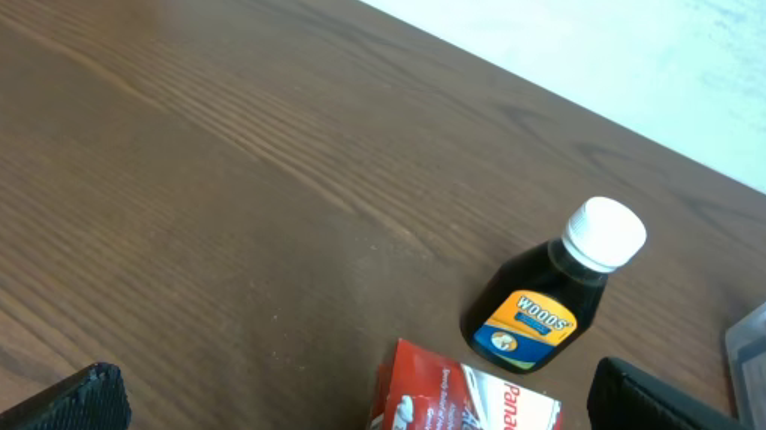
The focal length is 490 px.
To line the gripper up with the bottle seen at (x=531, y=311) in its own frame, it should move 4 in right and 3 in down.
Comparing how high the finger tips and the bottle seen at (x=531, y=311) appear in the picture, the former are lower.
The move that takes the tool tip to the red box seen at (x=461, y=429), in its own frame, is 2 in right, 4 in down and 3 in forward.
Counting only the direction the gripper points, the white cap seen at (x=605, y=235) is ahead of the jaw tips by 5 in.
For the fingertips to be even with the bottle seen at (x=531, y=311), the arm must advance 5 in.
